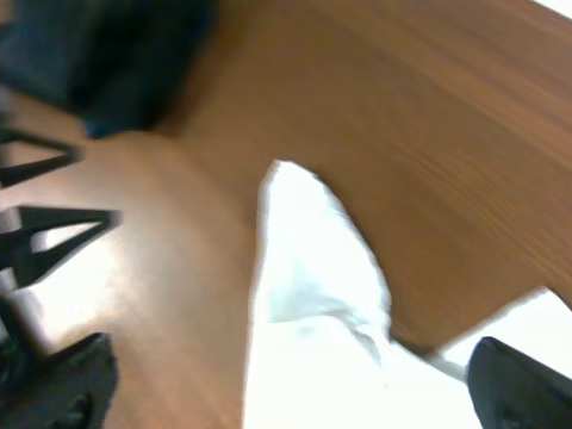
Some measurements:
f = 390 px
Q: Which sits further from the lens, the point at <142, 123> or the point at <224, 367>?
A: The point at <142, 123>.
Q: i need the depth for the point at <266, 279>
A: 45 centimeters.
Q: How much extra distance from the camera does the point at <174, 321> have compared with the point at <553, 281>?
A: 10 centimeters.
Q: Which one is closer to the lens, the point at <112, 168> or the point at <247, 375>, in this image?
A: The point at <247, 375>.
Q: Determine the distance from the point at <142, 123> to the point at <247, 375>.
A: 35 centimeters.
